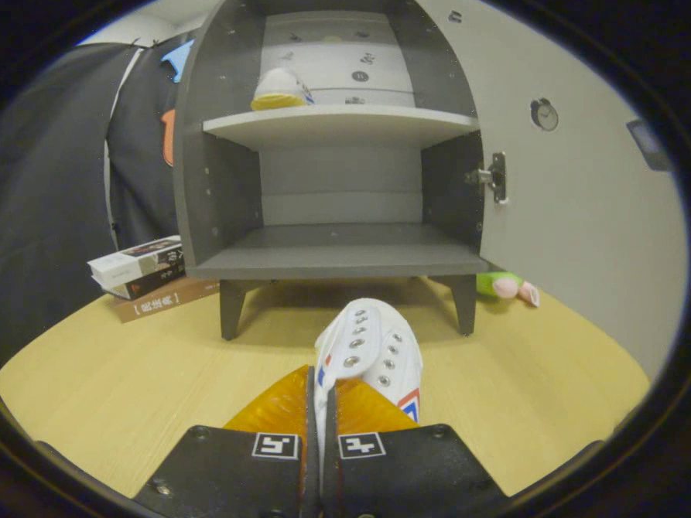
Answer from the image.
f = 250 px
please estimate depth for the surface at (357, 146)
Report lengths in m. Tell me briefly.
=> Maybe 0.443 metres.
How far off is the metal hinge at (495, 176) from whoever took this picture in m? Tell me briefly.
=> 0.219 metres.
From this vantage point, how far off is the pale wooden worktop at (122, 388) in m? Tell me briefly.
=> Depth: 0.179 metres.
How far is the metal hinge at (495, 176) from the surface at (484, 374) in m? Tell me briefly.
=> Looks like 0.249 metres.
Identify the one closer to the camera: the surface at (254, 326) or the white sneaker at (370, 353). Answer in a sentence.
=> It's the white sneaker at (370, 353).
